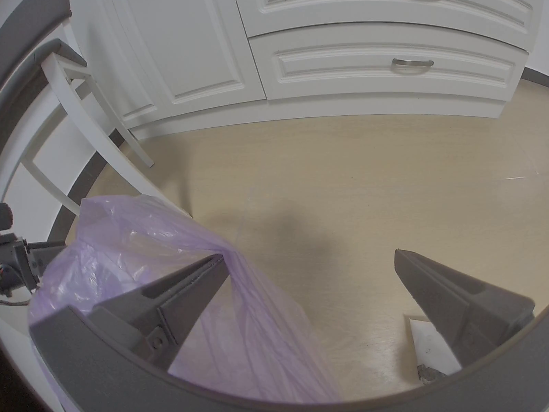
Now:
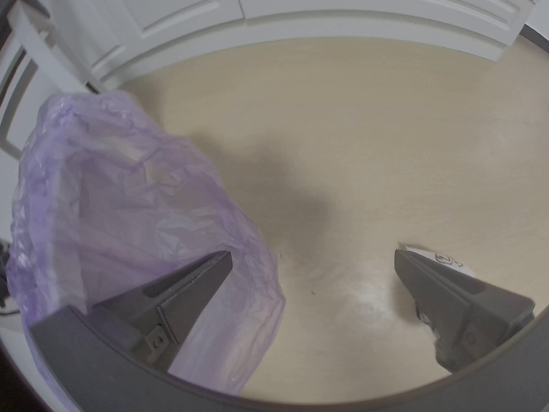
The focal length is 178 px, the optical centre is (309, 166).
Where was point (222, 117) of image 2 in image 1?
[245, 191]
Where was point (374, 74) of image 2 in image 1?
[382, 153]
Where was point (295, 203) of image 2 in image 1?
[309, 278]
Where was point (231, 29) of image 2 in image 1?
[255, 106]
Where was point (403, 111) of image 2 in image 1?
[409, 189]
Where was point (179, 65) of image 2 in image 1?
[207, 132]
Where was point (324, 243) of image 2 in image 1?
[335, 315]
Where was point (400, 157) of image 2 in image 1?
[406, 235]
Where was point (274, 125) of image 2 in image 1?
[292, 204]
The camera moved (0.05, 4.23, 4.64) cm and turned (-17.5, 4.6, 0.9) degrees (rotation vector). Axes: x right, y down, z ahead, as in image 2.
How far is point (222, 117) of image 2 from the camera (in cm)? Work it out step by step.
Same point in image 1: (245, 191)
Lens distortion: too large to triangulate
Depth: about 34.0 cm
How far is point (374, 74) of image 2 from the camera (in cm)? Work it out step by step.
Same point in image 1: (382, 153)
Lens distortion: too large to triangulate
Depth: about 35.1 cm
